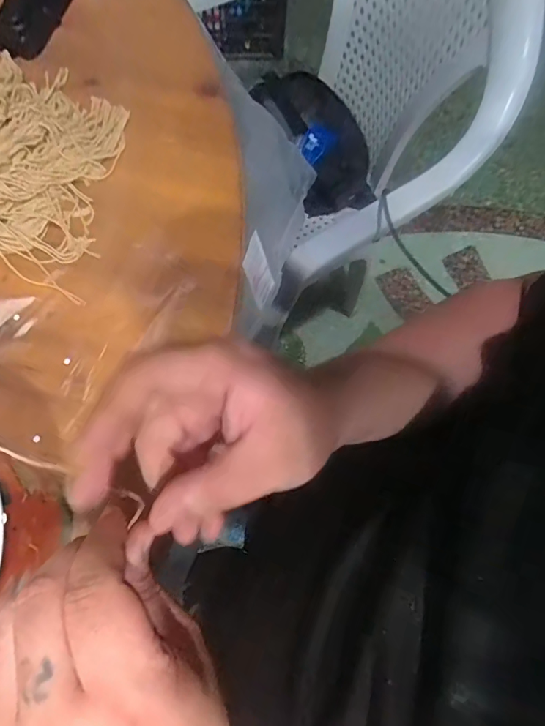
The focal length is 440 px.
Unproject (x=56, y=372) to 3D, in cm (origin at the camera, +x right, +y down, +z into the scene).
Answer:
(-17.9, 1.1, 36.0)

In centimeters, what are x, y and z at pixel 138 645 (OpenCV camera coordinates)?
(-5.0, 10.5, 15.5)

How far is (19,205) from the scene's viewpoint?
390 millimetres

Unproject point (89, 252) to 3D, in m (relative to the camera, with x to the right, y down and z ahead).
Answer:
(-0.163, -0.095, 0.394)

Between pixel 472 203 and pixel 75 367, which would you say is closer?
pixel 75 367

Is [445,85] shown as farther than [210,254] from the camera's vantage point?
Yes

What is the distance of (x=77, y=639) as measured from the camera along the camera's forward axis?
0.153 meters

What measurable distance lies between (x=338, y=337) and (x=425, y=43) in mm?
735

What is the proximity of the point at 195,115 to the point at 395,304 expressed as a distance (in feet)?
2.998

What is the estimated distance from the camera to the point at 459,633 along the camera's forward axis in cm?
23.4

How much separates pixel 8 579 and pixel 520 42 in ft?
2.772

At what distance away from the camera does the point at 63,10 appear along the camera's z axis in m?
0.472

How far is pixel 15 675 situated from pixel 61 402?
23.2cm

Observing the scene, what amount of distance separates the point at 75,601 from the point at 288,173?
0.502 metres

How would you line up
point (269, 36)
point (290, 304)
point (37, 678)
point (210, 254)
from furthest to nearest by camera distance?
point (269, 36)
point (290, 304)
point (210, 254)
point (37, 678)

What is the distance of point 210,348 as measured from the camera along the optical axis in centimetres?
21.1

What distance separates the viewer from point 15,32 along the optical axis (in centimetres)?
44.5

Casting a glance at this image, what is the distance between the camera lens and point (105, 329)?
1.204 feet

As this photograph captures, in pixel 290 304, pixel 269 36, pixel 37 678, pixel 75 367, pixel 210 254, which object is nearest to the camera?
pixel 37 678

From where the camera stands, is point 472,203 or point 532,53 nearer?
point 532,53

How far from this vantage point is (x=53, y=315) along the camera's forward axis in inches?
14.57

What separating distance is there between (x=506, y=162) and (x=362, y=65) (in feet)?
2.979

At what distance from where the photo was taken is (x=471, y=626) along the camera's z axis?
23.7 cm
